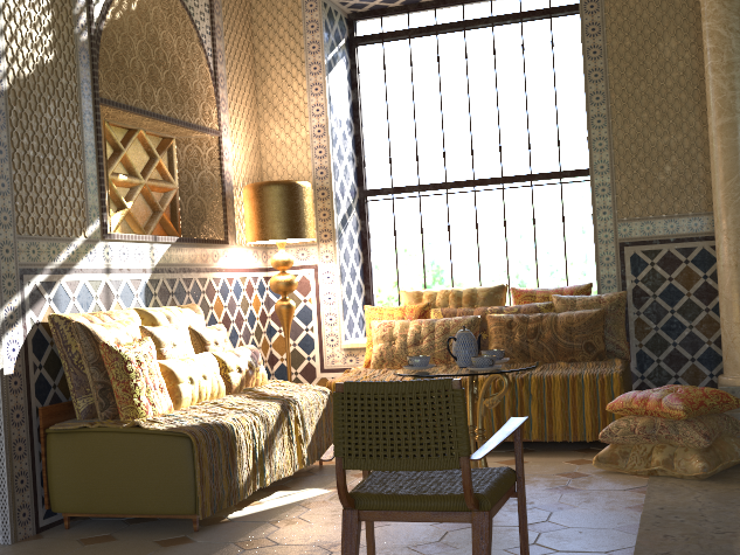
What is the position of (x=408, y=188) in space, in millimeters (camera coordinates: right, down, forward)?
(455, -1057, 12385)

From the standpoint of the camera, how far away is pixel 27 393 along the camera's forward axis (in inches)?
292

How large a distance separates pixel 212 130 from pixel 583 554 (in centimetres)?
625

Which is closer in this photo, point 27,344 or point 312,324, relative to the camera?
point 27,344

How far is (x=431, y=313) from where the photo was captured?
429 inches

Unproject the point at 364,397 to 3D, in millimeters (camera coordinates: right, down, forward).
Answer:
(-28, 562, 4826)

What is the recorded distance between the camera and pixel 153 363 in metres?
7.79

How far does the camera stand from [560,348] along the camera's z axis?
10146 mm

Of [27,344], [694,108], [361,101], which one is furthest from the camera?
[361,101]

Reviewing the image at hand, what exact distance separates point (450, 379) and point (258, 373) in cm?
495

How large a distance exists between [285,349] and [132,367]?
3.60 metres

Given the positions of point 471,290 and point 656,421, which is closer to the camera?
point 656,421

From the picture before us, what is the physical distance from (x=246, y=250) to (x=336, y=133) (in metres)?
1.75

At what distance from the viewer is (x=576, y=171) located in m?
11.8

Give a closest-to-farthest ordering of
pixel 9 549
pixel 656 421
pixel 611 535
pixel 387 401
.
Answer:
pixel 387 401
pixel 611 535
pixel 9 549
pixel 656 421

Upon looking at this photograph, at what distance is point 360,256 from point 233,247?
1987 millimetres

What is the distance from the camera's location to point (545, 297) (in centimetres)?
1079

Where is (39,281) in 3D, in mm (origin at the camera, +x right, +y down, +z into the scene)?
(-2477, 26, 7648)

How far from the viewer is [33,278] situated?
7576 mm

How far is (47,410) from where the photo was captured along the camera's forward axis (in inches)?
296

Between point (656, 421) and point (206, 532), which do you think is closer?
point (206, 532)

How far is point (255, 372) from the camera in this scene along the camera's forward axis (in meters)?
9.38

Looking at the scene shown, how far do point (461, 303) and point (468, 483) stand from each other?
6.31 m
